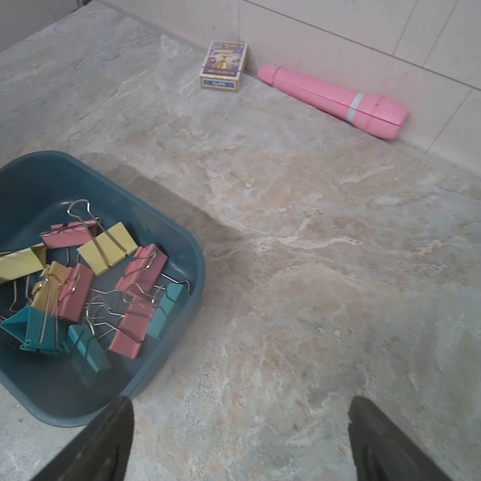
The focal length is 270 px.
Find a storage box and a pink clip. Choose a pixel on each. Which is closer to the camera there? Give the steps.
Storage box: pixel (226, 55), depth ~ 43.2 cm
Pink clip: pixel (77, 286), depth ~ 26.6 cm
Compare the depths: 26.6 < 43.2
Closer to the camera: pink clip
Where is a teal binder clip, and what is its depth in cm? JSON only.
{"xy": [176, 293], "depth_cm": 25.7}
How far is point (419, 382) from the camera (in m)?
0.24
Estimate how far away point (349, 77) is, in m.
0.38
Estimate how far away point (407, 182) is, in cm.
34.2
